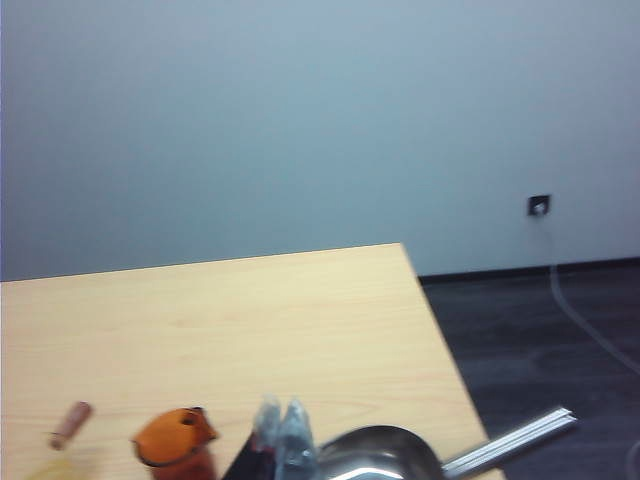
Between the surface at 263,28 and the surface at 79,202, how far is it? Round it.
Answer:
0.99 m
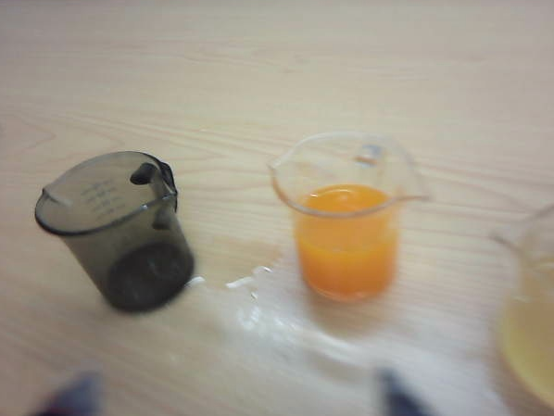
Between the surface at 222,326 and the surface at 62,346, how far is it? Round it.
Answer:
0.08 m
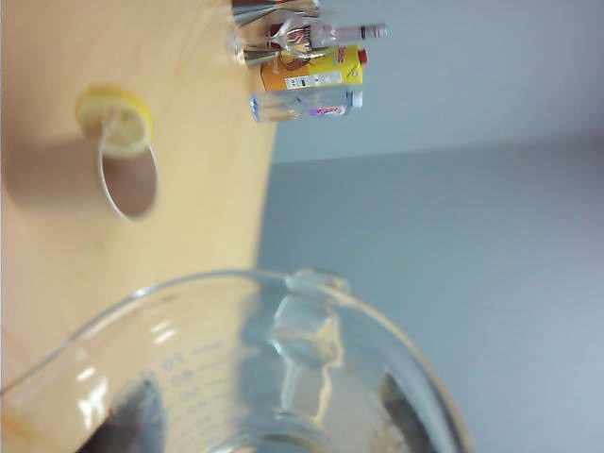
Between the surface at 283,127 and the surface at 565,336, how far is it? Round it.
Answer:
1.69 m
